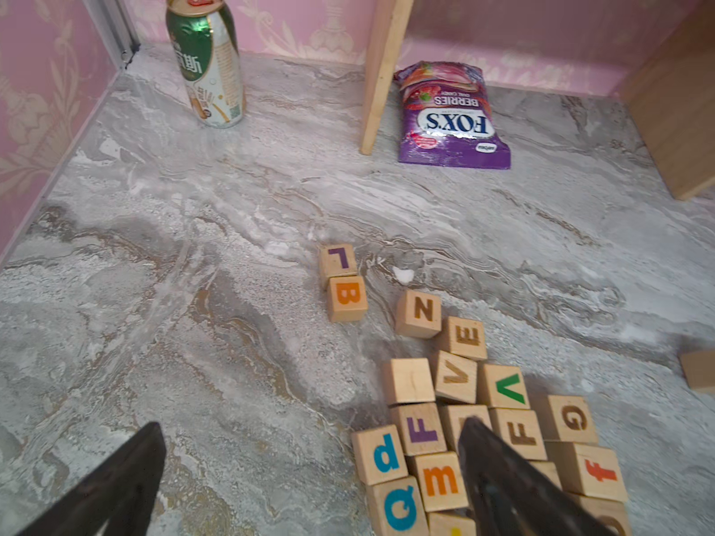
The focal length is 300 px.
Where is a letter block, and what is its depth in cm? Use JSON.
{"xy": [380, 462], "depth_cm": 20.2}
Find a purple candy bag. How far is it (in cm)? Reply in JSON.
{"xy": [449, 129], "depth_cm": 35.6}
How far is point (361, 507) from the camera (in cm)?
21.4
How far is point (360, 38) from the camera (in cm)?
44.7
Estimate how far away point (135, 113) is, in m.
0.38
